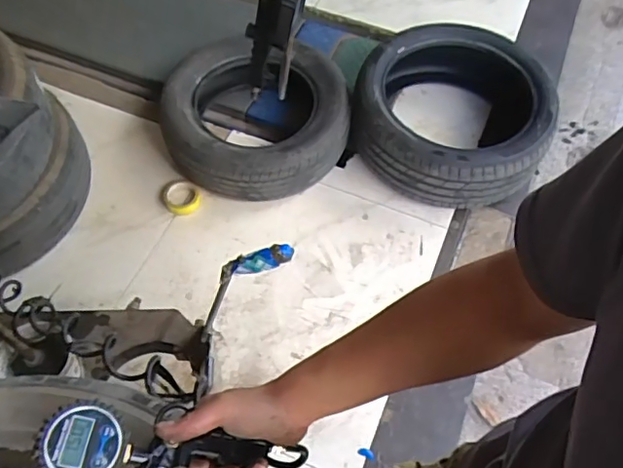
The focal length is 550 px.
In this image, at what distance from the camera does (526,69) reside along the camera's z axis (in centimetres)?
170.1

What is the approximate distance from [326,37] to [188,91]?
0.70 metres

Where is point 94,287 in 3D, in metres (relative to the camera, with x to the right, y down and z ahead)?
(-0.582, 0.143, 1.469)

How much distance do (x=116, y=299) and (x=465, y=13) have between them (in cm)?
187.4

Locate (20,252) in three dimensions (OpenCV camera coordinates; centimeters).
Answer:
(-75.0, 4.6, 141.1)

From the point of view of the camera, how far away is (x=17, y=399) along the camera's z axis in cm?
53.3

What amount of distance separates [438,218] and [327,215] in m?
0.33

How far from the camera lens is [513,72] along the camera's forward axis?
180.7 cm

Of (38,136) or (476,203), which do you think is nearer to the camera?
(38,136)

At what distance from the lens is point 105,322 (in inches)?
44.38

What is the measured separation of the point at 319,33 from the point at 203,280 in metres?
1.10

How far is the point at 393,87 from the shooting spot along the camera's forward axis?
1.90 m

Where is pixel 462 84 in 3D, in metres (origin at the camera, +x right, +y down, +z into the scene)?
(0.529, -0.522, 1.911)

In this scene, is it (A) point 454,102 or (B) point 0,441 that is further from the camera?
(A) point 454,102

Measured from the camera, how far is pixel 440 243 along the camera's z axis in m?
1.62

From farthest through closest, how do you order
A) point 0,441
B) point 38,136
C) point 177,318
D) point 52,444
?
point 38,136
point 177,318
point 0,441
point 52,444

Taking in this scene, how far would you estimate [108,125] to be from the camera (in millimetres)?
1703

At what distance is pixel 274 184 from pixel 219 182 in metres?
0.16

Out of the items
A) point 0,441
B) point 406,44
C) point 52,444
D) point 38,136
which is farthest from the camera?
point 406,44

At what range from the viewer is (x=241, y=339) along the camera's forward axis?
4.671 feet

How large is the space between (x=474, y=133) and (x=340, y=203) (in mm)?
545

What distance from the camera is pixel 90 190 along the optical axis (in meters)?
1.58

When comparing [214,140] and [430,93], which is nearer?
[214,140]
